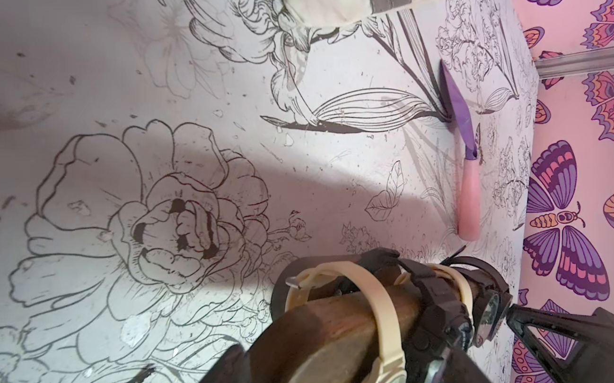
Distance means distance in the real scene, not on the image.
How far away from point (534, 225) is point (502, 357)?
29.4 centimetres

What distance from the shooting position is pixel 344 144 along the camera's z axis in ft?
0.79

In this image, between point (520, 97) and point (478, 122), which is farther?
point (520, 97)

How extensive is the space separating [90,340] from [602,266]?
32.61 inches

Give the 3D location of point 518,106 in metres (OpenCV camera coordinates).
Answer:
(0.426, -0.161, 0.584)

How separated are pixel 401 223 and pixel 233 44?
0.21 m

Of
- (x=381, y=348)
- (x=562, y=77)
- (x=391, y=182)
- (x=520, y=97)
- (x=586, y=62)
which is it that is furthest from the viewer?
(x=562, y=77)

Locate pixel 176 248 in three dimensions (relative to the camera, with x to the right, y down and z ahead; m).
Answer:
(-0.062, 0.025, 0.165)

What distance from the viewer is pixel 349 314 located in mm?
127

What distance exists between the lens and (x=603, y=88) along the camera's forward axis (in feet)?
2.07

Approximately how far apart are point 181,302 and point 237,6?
14.8cm

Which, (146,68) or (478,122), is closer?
(146,68)

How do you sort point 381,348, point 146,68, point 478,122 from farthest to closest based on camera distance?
point 478,122 > point 146,68 > point 381,348

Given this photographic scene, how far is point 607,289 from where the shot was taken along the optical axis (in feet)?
1.88

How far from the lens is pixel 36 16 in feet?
0.42

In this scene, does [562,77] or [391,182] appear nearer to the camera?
[391,182]

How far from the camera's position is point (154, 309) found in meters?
0.16

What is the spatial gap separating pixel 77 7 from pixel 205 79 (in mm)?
52

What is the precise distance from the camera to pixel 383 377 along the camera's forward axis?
0.412ft

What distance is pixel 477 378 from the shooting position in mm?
74

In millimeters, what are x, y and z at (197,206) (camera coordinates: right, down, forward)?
(-54, 7, 171)

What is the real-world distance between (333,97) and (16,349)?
198 millimetres

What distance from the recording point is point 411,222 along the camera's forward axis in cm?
31.8
